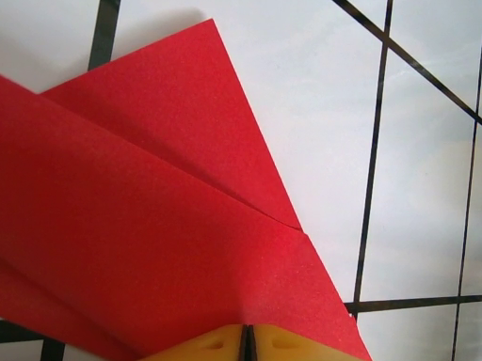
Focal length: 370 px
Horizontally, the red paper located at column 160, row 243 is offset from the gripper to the left.
